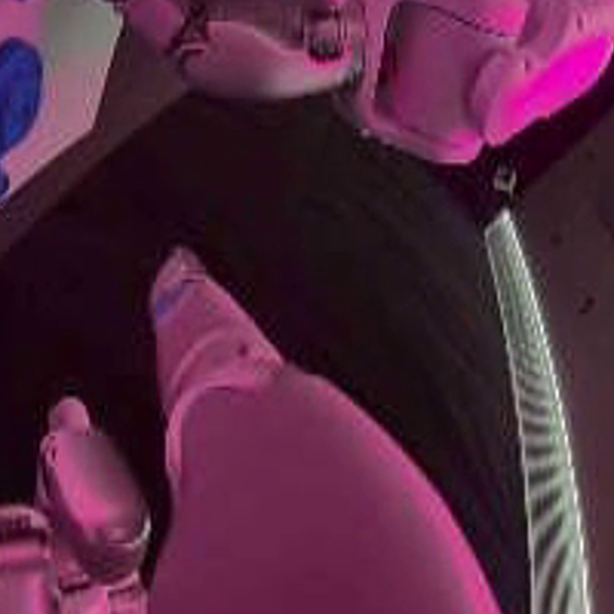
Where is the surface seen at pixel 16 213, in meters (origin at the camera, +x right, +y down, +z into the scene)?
(-0.237, -0.080, 0.298)

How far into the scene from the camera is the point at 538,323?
179.3 cm

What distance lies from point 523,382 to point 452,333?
1.420 feet

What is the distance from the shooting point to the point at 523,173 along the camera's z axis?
236.0 centimetres

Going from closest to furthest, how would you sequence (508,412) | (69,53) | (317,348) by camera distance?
(69,53) < (317,348) < (508,412)

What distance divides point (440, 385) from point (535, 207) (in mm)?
1406

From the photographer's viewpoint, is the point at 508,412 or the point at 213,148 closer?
the point at 213,148

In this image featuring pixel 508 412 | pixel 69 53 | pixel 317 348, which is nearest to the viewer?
pixel 69 53

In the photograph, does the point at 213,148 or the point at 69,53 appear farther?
the point at 213,148

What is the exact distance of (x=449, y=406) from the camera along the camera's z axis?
130.5cm

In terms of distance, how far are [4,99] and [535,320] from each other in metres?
2.02

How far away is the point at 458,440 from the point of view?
49.56 inches

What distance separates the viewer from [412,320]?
138.0cm

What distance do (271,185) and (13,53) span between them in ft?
3.50

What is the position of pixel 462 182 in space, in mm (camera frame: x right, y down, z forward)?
(910, -607, 2425)

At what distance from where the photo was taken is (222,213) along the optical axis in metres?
1.04

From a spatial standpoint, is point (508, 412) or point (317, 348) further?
point (508, 412)

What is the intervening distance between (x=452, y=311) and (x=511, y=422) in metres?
0.42

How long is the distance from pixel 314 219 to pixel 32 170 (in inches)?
40.57

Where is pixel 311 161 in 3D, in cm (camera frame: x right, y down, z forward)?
(2.7, -40.5, 145.8)

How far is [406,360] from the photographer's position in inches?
49.14

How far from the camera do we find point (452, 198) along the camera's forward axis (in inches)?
91.01

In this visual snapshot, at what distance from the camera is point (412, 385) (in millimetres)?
1212
